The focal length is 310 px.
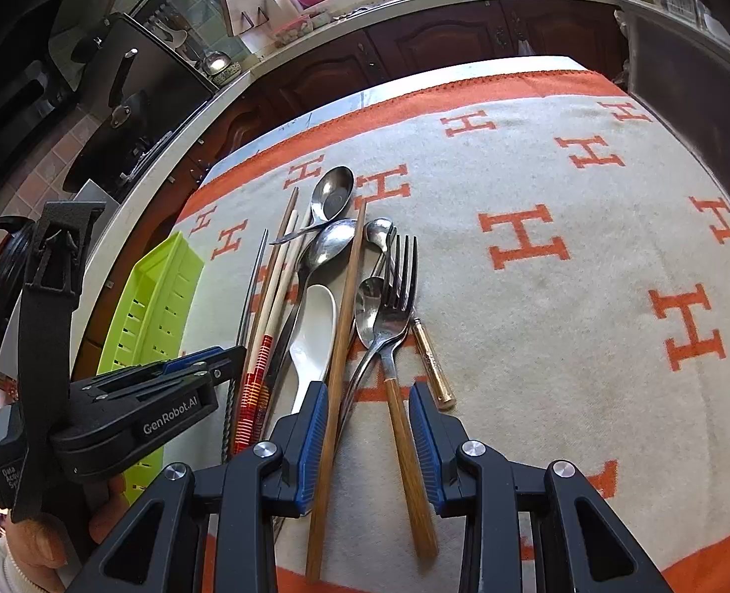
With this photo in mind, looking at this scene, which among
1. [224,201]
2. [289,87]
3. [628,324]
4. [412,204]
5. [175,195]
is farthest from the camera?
[289,87]

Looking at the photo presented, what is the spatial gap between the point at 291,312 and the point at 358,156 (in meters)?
0.176

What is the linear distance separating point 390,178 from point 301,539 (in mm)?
261

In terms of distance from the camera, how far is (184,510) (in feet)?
0.161

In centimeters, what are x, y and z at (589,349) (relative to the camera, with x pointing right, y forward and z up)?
(10.8, 11.6, -2.3)

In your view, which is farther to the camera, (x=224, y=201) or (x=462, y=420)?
(x=224, y=201)

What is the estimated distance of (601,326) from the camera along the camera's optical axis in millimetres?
117

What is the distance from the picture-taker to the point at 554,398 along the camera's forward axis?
113mm

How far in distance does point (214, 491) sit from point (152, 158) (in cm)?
68.9

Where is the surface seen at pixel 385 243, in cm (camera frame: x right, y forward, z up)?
(1.3, 19.5, 3.4)

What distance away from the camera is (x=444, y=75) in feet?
1.100

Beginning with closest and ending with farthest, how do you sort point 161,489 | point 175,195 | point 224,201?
1. point 161,489
2. point 224,201
3. point 175,195

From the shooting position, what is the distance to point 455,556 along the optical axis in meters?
0.093

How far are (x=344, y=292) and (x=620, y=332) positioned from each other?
6.10 inches

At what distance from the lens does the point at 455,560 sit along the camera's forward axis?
0.092 meters

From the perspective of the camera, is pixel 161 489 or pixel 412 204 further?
pixel 412 204

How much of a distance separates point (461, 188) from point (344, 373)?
150 mm

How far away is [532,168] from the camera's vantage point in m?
0.185

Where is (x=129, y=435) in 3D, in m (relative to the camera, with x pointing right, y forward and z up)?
(-0.088, 0.079, -0.049)

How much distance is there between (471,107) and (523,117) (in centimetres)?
5.9

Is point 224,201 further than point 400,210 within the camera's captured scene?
Yes

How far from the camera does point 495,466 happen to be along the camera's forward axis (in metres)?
0.066

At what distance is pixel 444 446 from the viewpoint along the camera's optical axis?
78 mm
